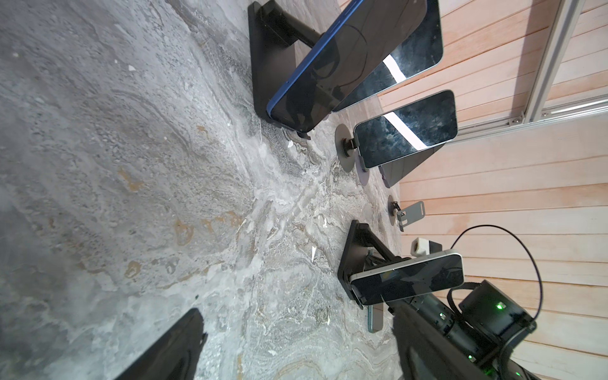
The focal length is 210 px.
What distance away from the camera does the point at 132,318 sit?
0.396 ft

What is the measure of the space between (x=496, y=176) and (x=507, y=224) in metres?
0.148

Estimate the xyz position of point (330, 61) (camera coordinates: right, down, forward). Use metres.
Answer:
(0.027, -0.105, 0.179)

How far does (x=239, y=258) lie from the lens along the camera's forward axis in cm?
18.4

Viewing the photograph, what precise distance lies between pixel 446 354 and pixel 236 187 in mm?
167

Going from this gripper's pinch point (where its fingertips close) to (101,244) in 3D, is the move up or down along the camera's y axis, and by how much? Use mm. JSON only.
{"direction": "up", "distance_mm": 27}

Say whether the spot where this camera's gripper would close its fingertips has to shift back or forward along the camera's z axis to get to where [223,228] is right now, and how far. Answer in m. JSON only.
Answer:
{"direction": "forward", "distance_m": 0.080}

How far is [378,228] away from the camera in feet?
1.707

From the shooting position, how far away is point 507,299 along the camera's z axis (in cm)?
30.2

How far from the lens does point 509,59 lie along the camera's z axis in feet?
1.777

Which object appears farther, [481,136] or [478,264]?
[481,136]

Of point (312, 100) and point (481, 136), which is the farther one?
point (481, 136)

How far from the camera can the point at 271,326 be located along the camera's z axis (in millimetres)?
206

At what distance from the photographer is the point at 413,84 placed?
63.6 cm

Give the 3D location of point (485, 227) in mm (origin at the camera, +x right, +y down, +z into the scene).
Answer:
(585, 92, 665)

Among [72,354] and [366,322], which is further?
[366,322]

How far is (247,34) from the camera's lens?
21.9 cm

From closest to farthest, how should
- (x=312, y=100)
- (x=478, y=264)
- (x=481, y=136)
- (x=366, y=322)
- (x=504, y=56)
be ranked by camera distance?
(x=312, y=100), (x=366, y=322), (x=504, y=56), (x=478, y=264), (x=481, y=136)

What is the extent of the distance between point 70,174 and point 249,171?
117 millimetres

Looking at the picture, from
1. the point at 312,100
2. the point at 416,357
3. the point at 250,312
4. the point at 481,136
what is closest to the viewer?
the point at 416,357

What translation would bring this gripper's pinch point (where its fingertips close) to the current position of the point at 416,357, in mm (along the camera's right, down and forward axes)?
(44, 3, -17)

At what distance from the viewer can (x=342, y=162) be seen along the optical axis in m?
0.379

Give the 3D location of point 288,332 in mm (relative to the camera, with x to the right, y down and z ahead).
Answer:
(-10, 135, 224)

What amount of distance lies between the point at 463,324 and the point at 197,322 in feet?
1.341

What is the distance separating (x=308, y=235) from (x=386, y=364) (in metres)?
0.398

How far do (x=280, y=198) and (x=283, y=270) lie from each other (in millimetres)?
72

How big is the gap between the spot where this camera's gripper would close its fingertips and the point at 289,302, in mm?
146
